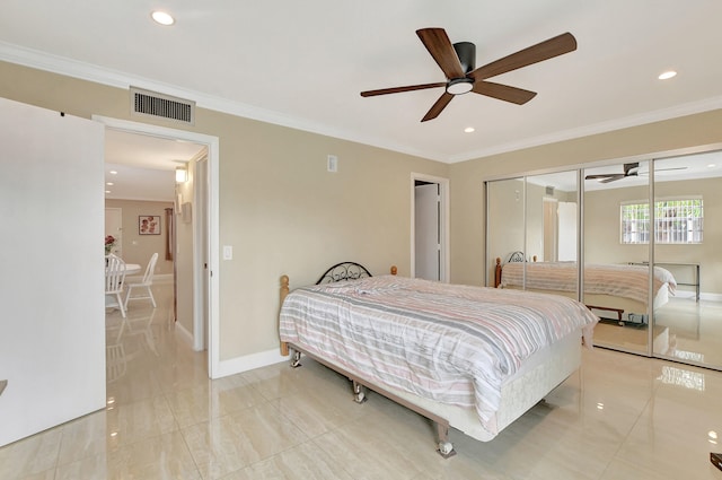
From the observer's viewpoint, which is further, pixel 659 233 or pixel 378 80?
pixel 659 233

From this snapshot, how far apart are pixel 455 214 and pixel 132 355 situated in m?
4.81

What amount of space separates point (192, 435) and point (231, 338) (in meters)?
1.11

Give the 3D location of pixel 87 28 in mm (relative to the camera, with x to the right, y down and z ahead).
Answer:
(-1745, -1346, 2100)

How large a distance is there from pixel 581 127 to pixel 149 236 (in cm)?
1141

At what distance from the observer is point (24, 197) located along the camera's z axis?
2.18 m

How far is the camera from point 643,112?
351 centimetres

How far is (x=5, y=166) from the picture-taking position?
2105 millimetres

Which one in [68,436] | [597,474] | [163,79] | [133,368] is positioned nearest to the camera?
[597,474]

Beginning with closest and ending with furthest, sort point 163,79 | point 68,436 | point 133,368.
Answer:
point 68,436, point 163,79, point 133,368

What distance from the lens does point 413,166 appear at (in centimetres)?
497

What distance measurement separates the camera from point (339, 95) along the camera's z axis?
3086mm

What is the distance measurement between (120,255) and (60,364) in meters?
9.08

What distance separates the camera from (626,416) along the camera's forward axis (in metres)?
2.43

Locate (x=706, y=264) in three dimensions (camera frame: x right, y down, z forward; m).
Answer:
(3.61, 0.26, 3.43)

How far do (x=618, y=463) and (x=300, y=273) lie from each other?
3008 mm

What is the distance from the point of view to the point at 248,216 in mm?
3381

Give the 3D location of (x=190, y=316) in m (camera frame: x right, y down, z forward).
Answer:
(-2.20, 0.99, 4.24)

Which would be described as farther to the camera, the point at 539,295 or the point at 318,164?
the point at 318,164

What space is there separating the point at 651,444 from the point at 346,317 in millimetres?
2161

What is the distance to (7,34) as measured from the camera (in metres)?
2.14

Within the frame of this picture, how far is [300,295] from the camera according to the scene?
128 inches
